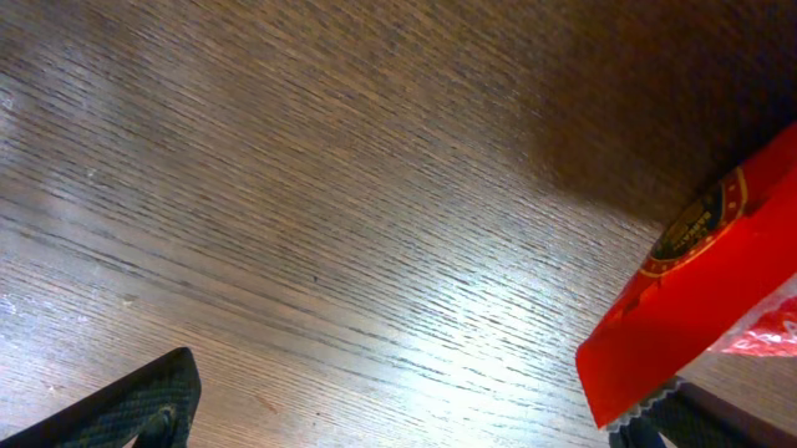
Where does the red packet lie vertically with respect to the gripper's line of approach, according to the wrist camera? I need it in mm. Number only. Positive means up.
29
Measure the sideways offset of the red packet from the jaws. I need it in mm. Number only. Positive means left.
-56
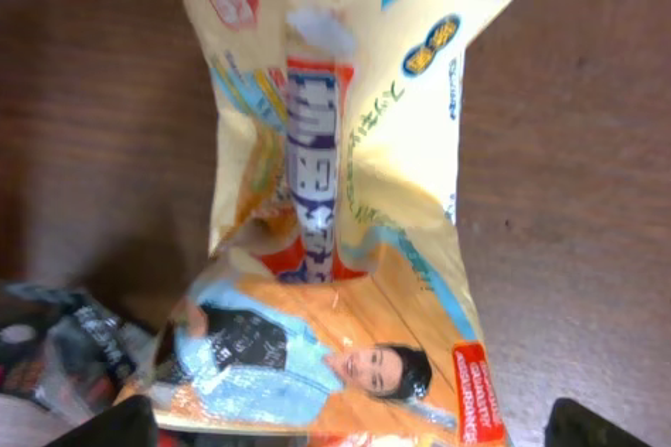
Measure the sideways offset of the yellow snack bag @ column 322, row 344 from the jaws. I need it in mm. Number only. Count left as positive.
7
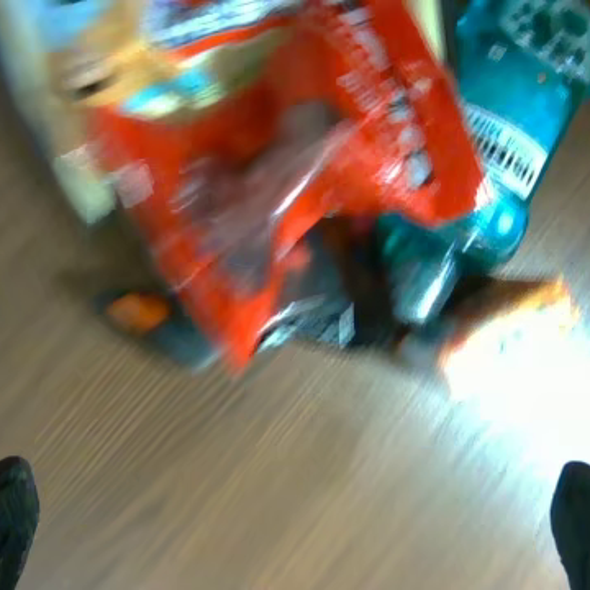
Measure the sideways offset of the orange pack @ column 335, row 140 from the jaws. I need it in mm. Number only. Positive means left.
-17
